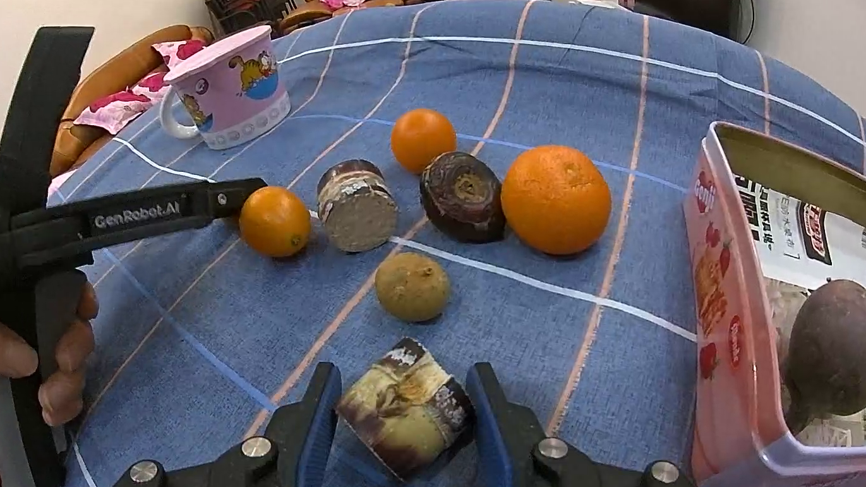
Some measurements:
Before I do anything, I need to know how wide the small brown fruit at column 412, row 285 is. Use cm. 2.8 cm.
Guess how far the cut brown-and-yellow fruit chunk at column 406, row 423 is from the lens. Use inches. 3.7 in.
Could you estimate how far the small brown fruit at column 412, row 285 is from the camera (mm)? 135 mm.
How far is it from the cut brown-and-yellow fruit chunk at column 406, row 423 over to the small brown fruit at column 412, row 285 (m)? 0.054 m.
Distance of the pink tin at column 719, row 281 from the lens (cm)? 10.3 cm.
